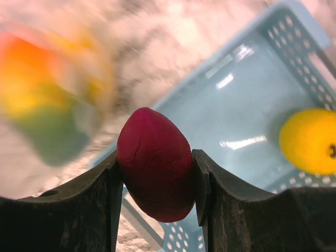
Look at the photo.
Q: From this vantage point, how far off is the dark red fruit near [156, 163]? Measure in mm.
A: 110 millimetres
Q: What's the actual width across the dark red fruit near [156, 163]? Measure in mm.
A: 41 millimetres
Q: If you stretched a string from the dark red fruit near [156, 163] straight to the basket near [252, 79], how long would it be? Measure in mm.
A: 233 millimetres
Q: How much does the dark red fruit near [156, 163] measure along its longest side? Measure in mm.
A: 69 millimetres
